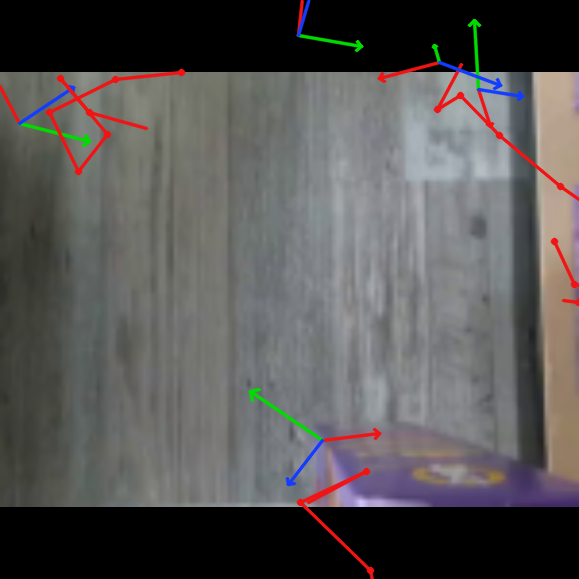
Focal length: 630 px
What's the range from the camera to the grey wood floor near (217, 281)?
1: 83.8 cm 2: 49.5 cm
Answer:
2
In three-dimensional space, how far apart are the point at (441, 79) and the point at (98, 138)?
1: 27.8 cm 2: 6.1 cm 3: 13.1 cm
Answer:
1
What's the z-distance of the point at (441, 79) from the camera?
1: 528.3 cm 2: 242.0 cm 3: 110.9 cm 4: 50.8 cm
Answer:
4
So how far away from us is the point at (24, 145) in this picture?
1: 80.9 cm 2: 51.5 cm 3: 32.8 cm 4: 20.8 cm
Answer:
2
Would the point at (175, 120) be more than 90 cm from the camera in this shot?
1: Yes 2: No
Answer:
2
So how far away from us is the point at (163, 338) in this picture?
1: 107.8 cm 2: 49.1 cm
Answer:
2
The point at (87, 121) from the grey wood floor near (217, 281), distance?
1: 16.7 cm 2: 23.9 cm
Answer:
1
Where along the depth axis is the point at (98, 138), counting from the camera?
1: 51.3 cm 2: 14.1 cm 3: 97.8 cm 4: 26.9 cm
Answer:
1
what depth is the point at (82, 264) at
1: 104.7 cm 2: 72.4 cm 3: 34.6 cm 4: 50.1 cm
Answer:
4
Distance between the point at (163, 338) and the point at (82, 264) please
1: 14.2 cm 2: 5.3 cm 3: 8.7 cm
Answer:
3
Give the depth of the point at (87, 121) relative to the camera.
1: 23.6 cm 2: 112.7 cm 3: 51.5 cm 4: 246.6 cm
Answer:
3
